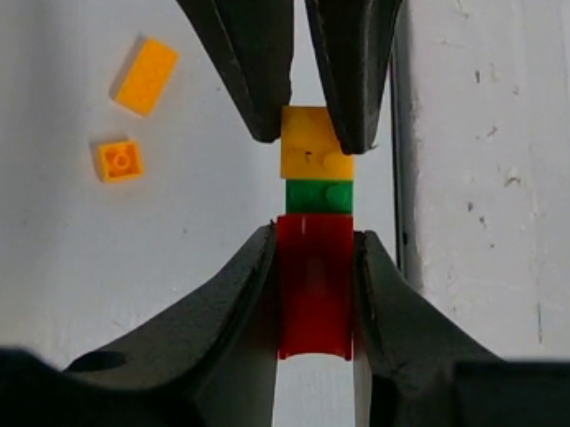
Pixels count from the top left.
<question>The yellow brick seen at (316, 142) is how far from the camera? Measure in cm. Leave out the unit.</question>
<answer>13.7</answer>
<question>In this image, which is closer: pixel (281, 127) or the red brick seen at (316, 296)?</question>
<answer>red brick seen at (316, 296)</answer>
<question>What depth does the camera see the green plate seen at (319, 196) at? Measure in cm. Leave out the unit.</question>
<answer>14.0</answer>
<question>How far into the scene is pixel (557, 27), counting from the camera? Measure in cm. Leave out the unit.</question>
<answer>41.7</answer>
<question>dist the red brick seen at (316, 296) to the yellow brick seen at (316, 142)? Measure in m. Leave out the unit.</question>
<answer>0.045</answer>
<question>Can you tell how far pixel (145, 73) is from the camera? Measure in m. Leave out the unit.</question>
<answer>0.288</answer>
